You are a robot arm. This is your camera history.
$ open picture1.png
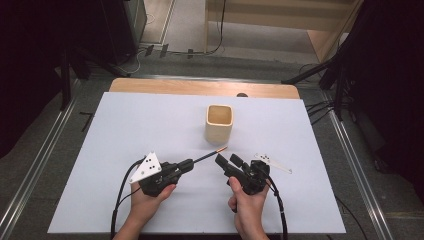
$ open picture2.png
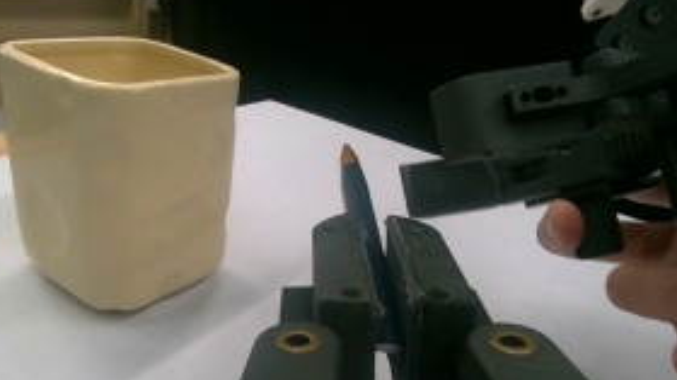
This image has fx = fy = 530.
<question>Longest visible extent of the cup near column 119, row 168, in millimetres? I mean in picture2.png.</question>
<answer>139</answer>
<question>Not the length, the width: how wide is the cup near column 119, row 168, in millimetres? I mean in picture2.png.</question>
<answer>98</answer>
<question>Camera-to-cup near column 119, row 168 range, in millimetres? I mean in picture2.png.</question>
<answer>211</answer>
